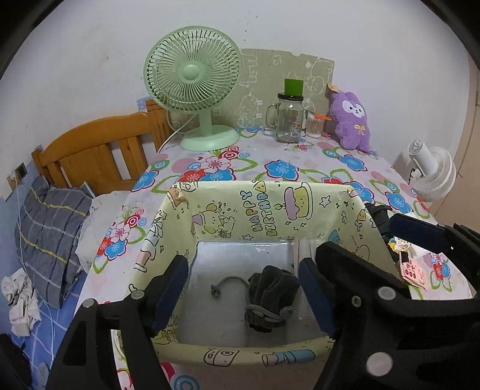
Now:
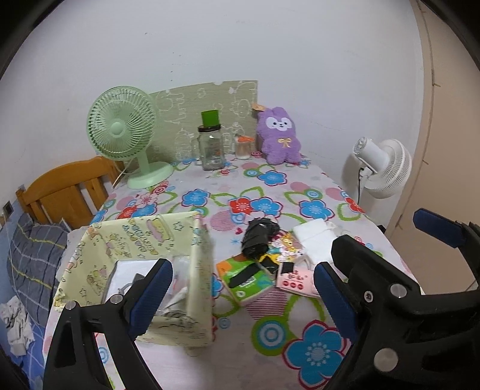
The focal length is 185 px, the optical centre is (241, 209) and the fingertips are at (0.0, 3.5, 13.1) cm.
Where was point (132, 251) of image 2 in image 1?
[237, 229]
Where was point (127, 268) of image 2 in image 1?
[217, 253]
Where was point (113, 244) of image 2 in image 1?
[207, 217]
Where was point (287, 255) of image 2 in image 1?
[400, 244]
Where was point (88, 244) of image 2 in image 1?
[170, 216]
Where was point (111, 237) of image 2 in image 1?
[210, 207]
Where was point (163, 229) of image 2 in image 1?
[305, 203]
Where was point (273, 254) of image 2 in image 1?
[391, 243]
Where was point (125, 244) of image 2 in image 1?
[232, 218]
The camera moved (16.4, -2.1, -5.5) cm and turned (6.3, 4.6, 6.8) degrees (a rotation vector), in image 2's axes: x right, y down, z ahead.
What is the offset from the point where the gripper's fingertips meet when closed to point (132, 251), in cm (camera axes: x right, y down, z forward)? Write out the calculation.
Match in image 1: (237, 229)
Lens distortion: too large to triangulate
Depth by eye ≈ 26.5 cm
Right of the camera ≈ -18.2 cm
Down from the camera ≈ 6.9 cm
From the fingertips = (right, down, depth) - fingertips = (-18.2, 6.9, 26.5) - (0.0, 3.5, 13.1) = (-18.2, 3.4, 13.4) cm
Between the fingers? no
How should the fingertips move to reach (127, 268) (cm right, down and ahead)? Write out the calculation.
Match in image 1: (217, 253)
Lens distortion: too large to triangulate
Depth by eye ≈ 27.2 cm
Right of the camera ≈ -20.3 cm
Down from the camera ≈ 10.4 cm
From the fingertips = (right, down, depth) - fingertips = (-20.3, 10.4, 27.2) - (0.0, 3.5, 13.1) = (-20.3, 6.9, 14.1) cm
Between the fingers? no
